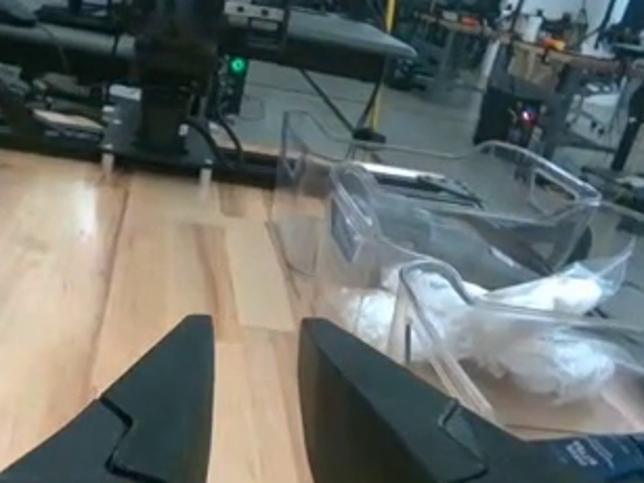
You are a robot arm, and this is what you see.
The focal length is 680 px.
Query: How far apart, point to point, are the spot at column 296, row 213 and the spot at column 135, row 305?
A) 0.195 m
B) 0.107 m
Result: A
Query: How far apart, point to point, are the spot at column 586, row 423 and the spot at column 254, row 215?
A) 0.092 m
B) 0.222 m
C) 0.345 m
D) 0.143 m
Result: C
Query: How far apart, point to point, are the spot at column 418, row 463 and the spot at column 72, row 379?
A) 0.503 m
B) 0.741 m
C) 1.092 m
D) 0.341 m
Result: D
Query: In this picture, how far from the camera is the spot at column 135, row 305?
A) 0.890 m
B) 0.459 m
Result: B
Query: camera to the spot at column 418, row 463 distance pls
A) 0.133 m
B) 0.066 m
Result: B
Query: Between the spot at column 586, row 423 and the spot at column 72, row 379, which is nearer the lens?
A) the spot at column 72, row 379
B) the spot at column 586, row 423
Result: A
Query: Work out how far the spot at column 382, row 15 is from the camera's viewpoint.
A) 5.649 m
B) 2.862 m
C) 1.450 m
D) 0.735 m
Result: C
Query: Give me the depth of the spot at column 254, row 215.
A) 0.468 m
B) 0.678 m
C) 0.983 m
Result: B
